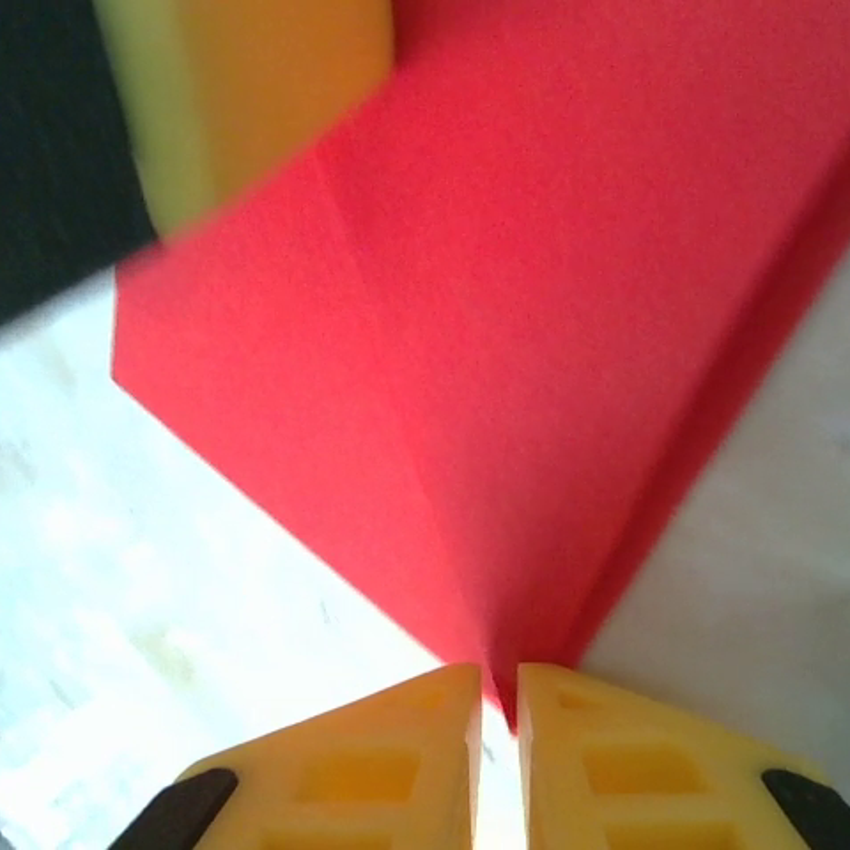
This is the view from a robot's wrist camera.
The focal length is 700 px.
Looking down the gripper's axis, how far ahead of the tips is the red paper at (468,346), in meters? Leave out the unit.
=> 0.010
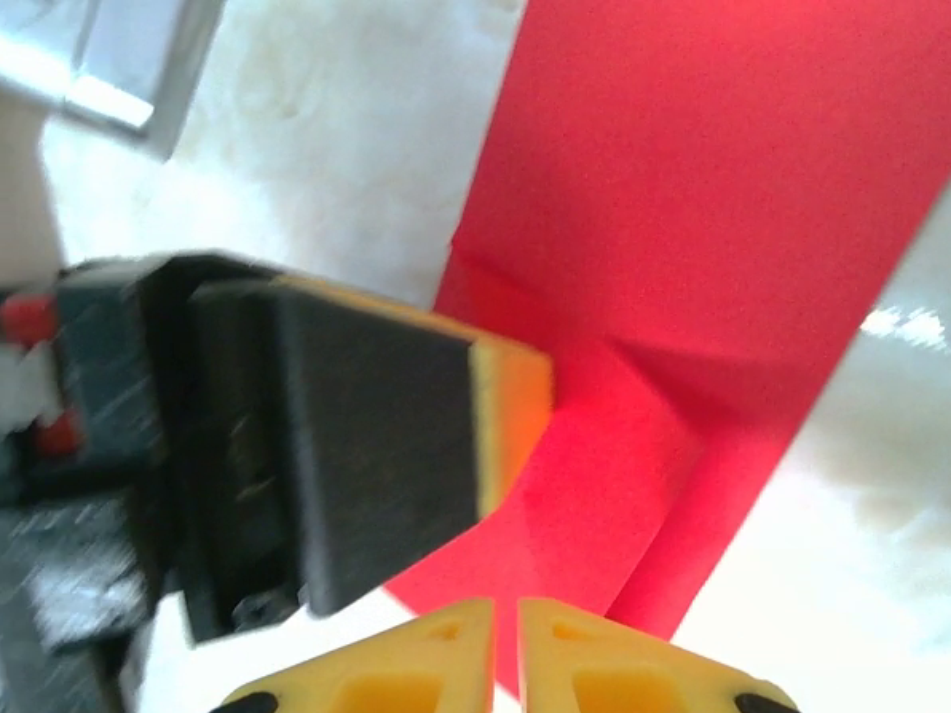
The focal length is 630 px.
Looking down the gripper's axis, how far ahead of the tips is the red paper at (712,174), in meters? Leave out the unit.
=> 0.058
